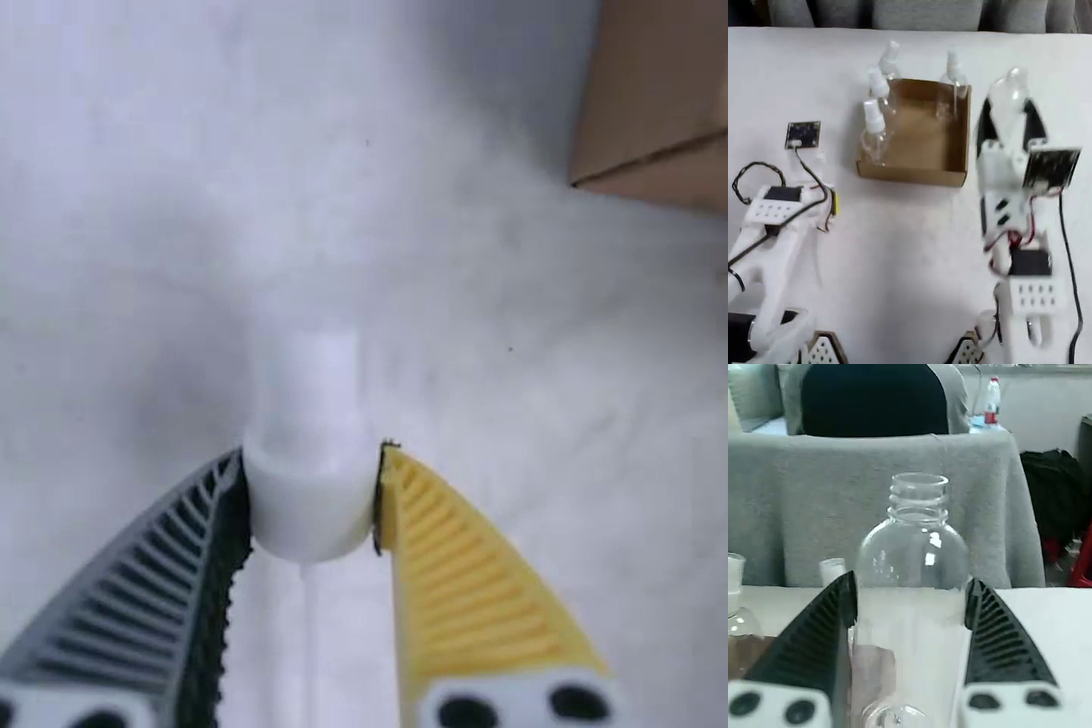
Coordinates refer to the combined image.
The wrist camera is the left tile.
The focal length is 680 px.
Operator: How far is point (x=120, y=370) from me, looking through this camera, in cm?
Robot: 13.6 centimeters
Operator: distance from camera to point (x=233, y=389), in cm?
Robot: 13.9 centimeters
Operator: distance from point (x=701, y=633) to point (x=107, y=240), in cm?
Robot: 15.2 centimeters
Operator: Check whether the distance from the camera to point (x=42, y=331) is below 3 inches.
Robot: no
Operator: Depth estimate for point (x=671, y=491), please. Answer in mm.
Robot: 151 millimeters
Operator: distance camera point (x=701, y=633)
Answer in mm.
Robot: 155 millimeters
